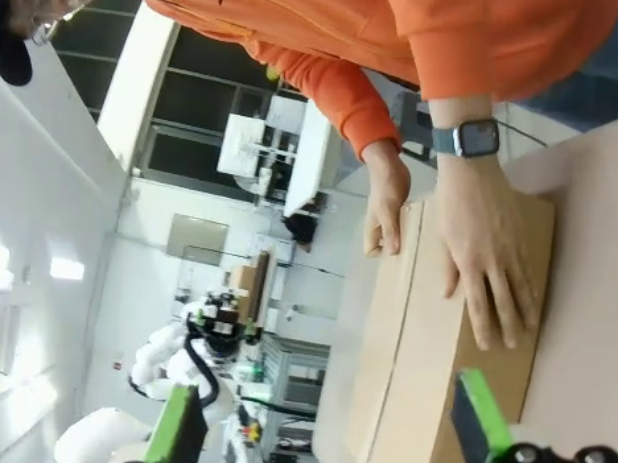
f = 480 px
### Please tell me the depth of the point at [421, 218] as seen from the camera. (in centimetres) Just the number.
57.4

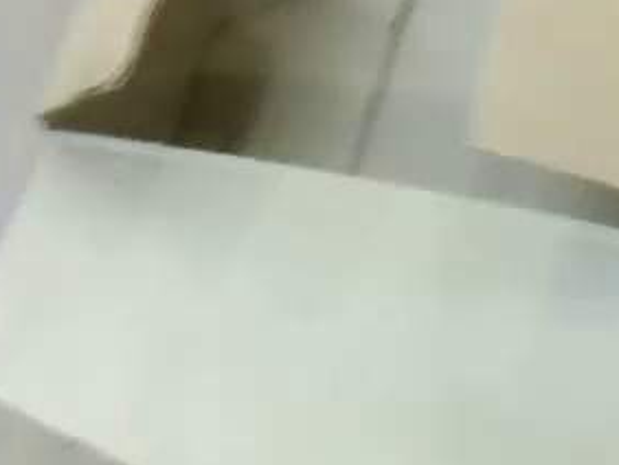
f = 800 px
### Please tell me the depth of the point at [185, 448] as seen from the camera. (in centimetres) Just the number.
27.4

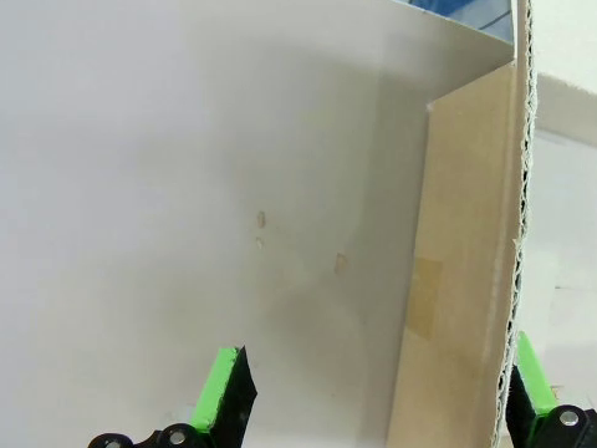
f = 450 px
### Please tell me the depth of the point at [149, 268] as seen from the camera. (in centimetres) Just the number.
26.5

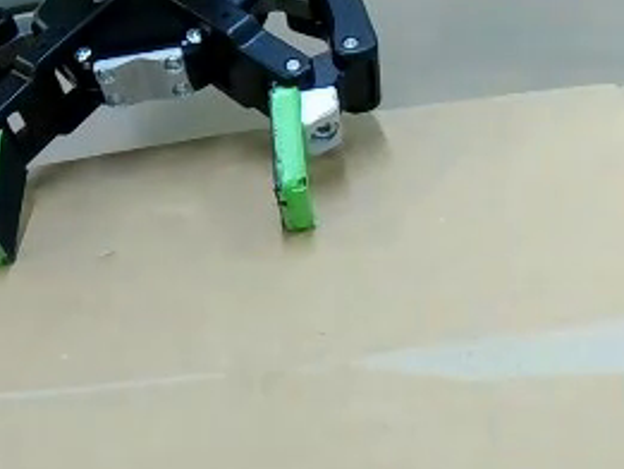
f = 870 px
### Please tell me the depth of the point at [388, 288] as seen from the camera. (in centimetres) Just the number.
22.2

